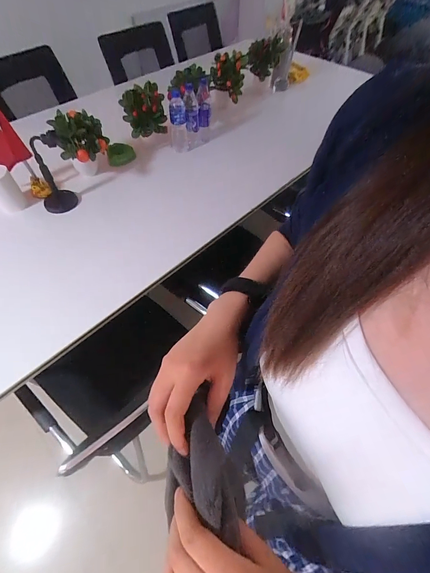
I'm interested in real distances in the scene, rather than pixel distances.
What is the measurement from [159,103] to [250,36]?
4.919 ft

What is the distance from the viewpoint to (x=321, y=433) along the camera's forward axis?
8.21 inches

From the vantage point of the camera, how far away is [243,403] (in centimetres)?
45.4

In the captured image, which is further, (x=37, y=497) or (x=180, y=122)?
(x=37, y=497)

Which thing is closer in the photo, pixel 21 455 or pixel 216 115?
pixel 216 115

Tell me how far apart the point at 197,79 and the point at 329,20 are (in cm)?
139.1

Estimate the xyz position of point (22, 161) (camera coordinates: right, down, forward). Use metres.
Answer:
(-0.622, -0.404, 0.925)

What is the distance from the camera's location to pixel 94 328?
759 mm

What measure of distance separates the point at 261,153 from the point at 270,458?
1489 mm

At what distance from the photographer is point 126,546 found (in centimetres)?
163.5

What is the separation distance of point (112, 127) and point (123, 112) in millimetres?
71

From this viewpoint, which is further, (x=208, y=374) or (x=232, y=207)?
(x=232, y=207)

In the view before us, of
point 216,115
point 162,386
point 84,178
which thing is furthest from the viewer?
point 216,115

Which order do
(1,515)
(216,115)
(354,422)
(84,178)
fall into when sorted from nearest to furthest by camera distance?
(354,422) < (84,178) < (216,115) < (1,515)

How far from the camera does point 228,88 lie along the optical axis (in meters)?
1.225

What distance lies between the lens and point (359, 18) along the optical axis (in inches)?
76.97

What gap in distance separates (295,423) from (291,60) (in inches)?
65.74

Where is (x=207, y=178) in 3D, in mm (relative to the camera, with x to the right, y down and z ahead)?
(-35, -524, 1388)

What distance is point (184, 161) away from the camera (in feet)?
3.961

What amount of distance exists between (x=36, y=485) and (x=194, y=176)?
6.271 feet

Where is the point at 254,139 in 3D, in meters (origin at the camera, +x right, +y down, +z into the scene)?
(0.199, -0.739, 1.435)

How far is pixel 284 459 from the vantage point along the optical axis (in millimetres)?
360

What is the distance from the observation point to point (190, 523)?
0.214m
